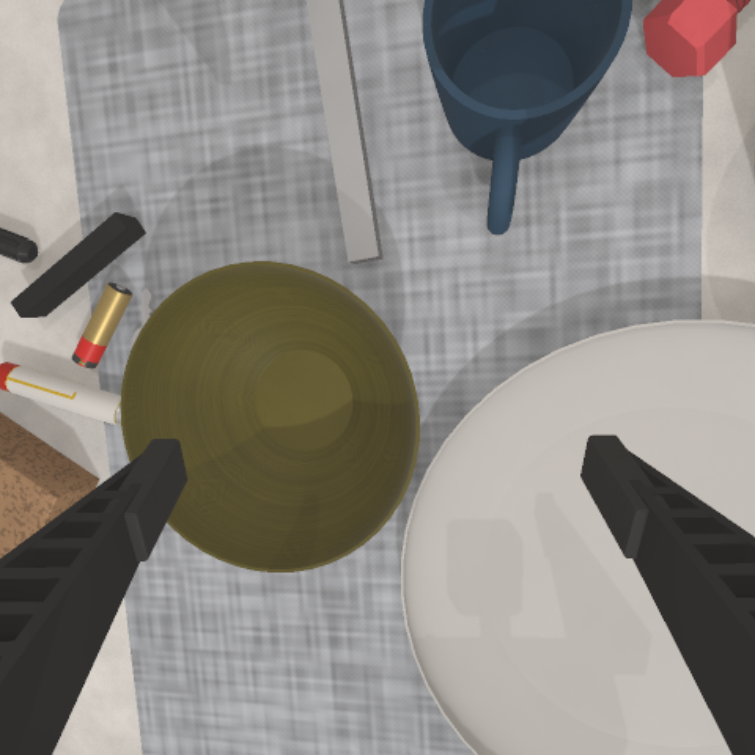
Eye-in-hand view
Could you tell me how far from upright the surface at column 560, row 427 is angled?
About 80°.
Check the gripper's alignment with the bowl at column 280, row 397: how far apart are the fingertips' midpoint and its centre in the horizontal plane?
About 3 in.
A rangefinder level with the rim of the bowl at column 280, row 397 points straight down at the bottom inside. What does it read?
About 2 in.
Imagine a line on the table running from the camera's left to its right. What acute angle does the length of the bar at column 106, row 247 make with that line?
About 34°.
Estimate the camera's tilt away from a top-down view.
About 12°.
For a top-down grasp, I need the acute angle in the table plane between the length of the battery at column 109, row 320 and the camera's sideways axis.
About 58°.
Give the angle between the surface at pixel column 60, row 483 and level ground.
About 90°.
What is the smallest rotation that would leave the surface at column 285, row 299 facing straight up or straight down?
About 53°.
